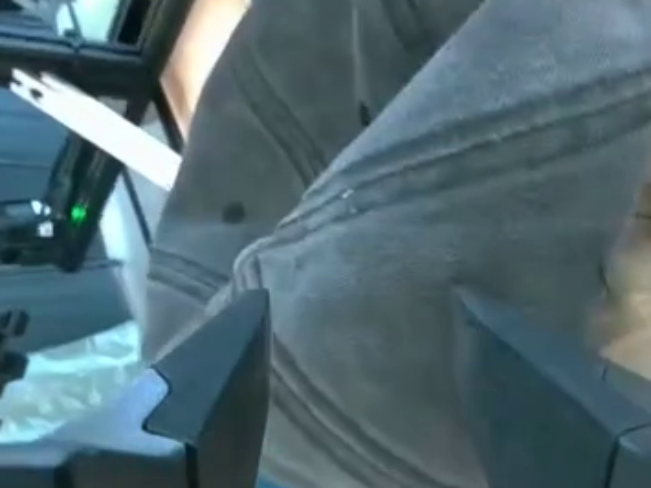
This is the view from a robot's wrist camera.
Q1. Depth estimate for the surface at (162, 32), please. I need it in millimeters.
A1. Roughly 437 millimeters

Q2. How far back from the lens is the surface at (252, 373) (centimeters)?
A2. Roughly 8.3 centimeters

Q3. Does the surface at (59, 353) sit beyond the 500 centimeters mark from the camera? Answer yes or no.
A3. No

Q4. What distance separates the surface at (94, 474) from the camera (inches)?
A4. Roughly 1.5 inches

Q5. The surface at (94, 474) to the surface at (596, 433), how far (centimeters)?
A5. Roughly 5.1 centimeters

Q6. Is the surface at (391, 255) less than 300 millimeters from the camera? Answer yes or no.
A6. Yes

